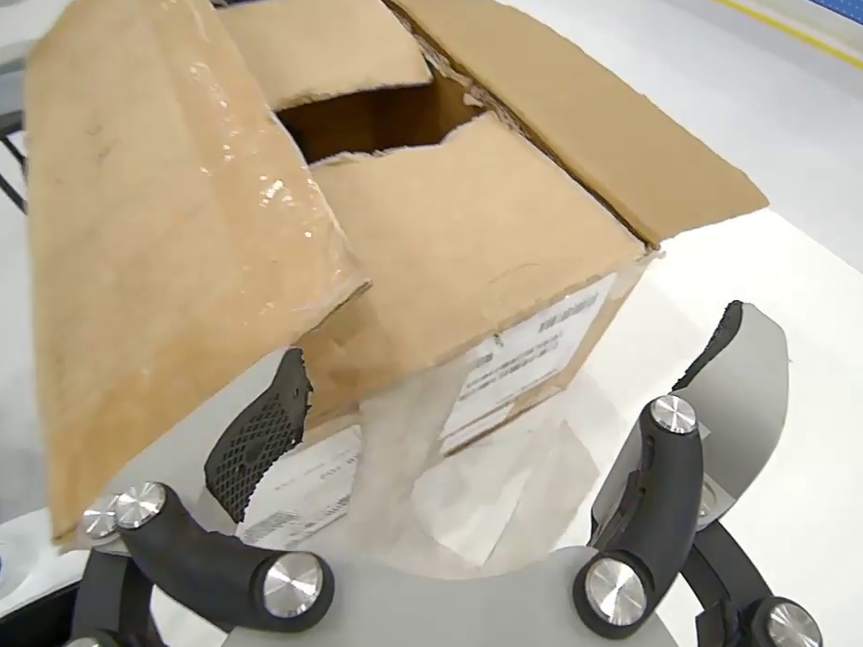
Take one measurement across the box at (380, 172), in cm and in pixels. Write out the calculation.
True size ≈ 33.4 cm
Edge pixels: (32, 246), (660, 113)
Size in the image = √((660 − 32)² + (246 − 113)²) = 642 px
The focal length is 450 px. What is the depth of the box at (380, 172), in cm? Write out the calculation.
Distance from the camera = focal length × true size / size in the image = 450 × 33.4 / 642 = 23.4 cm
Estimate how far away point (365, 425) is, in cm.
17.2
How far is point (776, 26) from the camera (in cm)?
214.7
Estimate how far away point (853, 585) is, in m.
0.254
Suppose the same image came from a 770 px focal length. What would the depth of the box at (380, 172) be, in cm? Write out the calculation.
Distance from the camera = focal length × true size / size in the image = 770 × 33.4 / 642 = 40.1 cm
